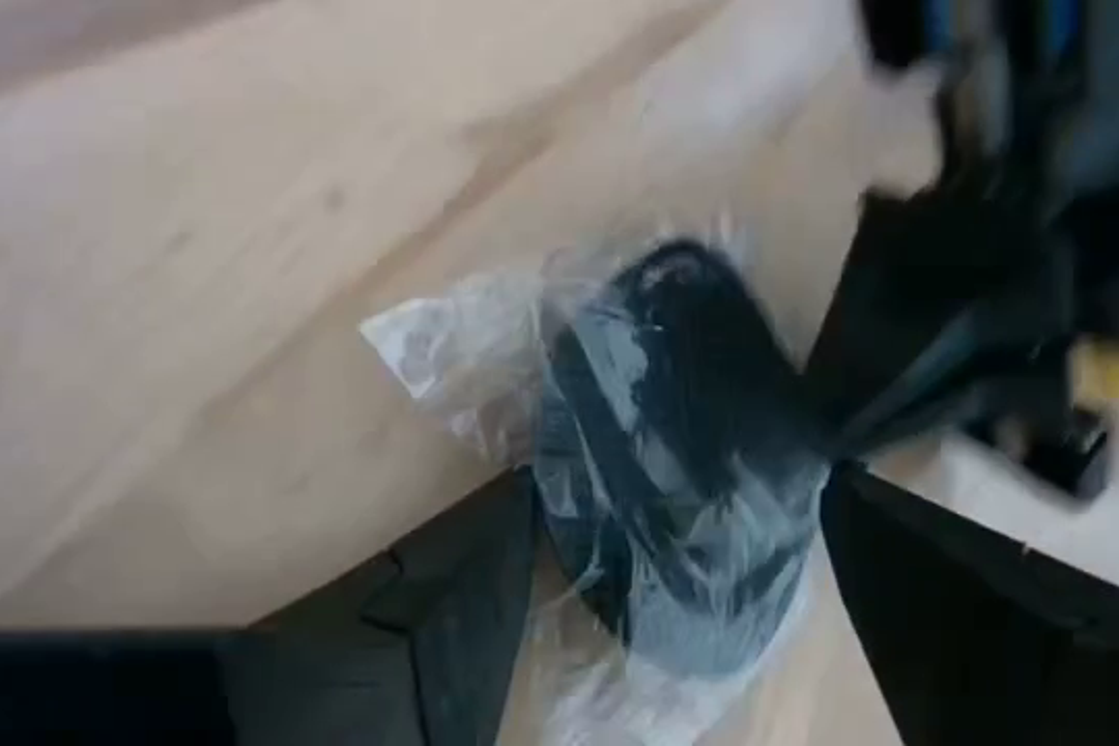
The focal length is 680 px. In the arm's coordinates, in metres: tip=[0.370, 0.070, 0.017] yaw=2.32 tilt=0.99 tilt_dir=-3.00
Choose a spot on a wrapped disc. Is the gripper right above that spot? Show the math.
Wrapped disc: pixel (670, 436)
Going straight down, the gripper lands at: (623, 506)
Error right in the image: about 0.011 m
Error up in the image: about 0.015 m
Image right, in the arm's axes = (cos(yaw), sin(yaw)) = (cos(2.32), sin(2.32)) = (-0.681, 0.732)
Image up, in the arm's axes = (-sin(yaw), cos(yaw)) = (-0.732, -0.681)
Move = error right * image right + error up * image up = 0.011 * (-0.681, 0.732) + 0.015 * (-0.732, -0.681) = (-0.018, -0.002) m
Target = tip + move = (0.370, 0.070) + (-0.018, -0.002) = (0.352, 0.068) m
Length of the move = sqrt((-0.018)^2 + (-0.002)^2) = 0.018 m
Lined up (within 0.02 m)? 0.018 < 0.02, so yes
